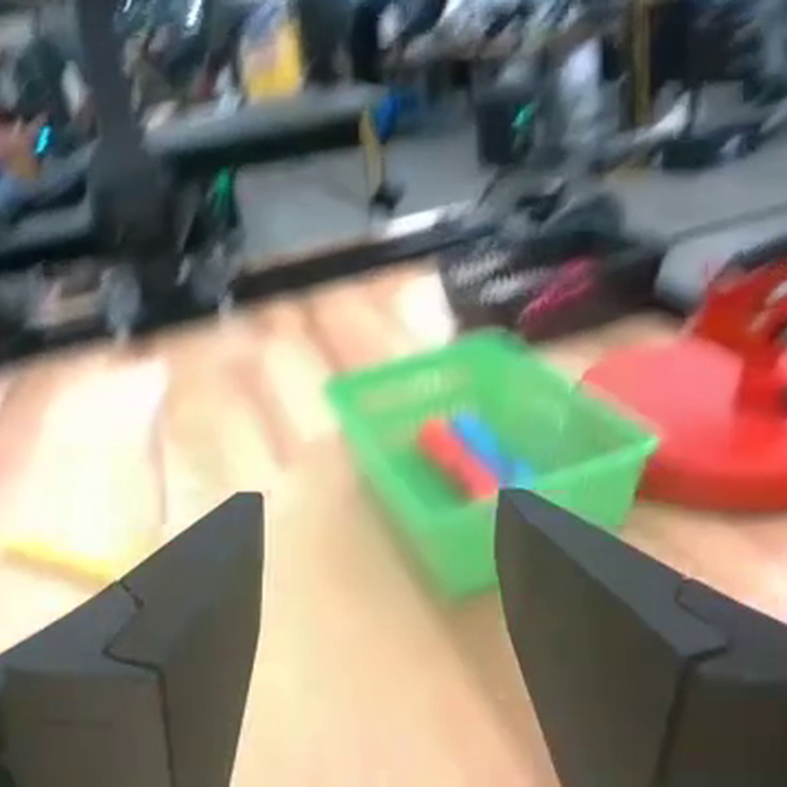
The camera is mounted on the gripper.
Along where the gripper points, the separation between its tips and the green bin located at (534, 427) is 0.262 m.
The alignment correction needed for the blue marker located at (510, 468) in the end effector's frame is 0.090 m to the right and 0.108 m down.
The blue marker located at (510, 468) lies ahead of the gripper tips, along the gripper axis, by 0.237 m.
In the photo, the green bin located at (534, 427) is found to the right of the gripper.
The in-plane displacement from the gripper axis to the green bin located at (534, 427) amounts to 0.108 m to the right and 0.095 m down.
